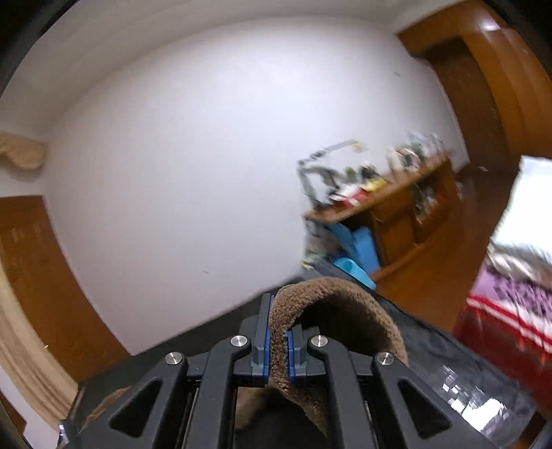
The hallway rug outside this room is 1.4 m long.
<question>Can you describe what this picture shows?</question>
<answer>A gripper is in front of a fuzzy, curved piece of material in a tilted view of a room, with a cluttered shelf unit against the wall and a stack of folded fabrics on the right.</answer>
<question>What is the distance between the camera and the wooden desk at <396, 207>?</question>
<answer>Approximately 5.0 ft</answer>
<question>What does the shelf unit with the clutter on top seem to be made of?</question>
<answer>Brown wood</answer>
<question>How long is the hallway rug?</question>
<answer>The hallway rug is 1.4 m long.</answer>
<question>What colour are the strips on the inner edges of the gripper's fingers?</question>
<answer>The strips are blue.</answer>
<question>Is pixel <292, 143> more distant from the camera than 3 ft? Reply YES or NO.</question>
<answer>YES</answer>
